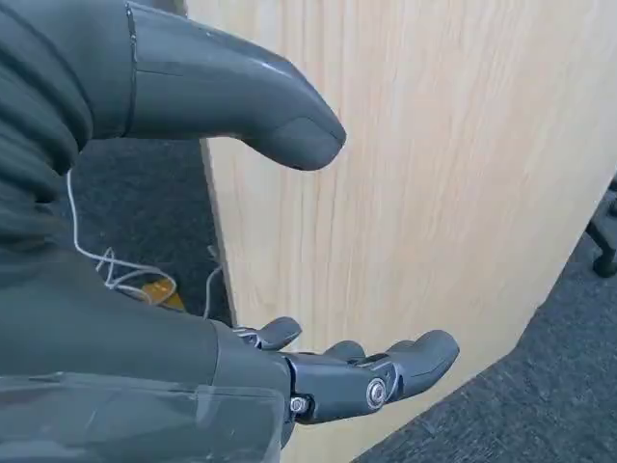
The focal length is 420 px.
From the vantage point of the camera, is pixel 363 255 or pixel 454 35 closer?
pixel 454 35

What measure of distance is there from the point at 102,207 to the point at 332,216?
104.7cm

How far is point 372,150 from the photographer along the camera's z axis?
1.001ft

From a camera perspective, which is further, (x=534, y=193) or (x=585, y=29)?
(x=534, y=193)

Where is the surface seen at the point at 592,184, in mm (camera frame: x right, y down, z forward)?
(400, -66, 552)

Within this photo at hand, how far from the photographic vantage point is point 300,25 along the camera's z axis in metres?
0.224

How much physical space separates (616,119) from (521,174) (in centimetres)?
16.7

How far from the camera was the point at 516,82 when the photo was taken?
13.38 inches

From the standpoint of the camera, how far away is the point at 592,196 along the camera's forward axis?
577 mm

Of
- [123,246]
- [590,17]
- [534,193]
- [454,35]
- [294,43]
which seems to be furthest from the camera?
[123,246]

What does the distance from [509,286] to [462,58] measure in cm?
43.9

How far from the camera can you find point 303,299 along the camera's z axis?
1.212 feet

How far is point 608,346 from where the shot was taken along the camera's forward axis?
35.95 inches

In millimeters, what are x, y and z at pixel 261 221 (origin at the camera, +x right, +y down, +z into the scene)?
(-32, -7, 294)

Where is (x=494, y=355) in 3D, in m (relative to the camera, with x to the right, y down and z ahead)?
(0.378, 0.253, 0.814)

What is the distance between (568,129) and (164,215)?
1.016 metres

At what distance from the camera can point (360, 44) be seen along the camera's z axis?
0.248m

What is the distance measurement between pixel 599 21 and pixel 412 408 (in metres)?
0.640

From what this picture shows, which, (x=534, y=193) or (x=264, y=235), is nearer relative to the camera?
(x=264, y=235)

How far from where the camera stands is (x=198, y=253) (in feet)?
3.574

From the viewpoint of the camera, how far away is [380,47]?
0.255 metres

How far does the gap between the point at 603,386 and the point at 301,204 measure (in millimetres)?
900

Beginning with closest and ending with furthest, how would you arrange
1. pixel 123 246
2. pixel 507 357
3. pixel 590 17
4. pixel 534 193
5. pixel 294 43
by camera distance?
pixel 294 43 → pixel 590 17 → pixel 534 193 → pixel 507 357 → pixel 123 246
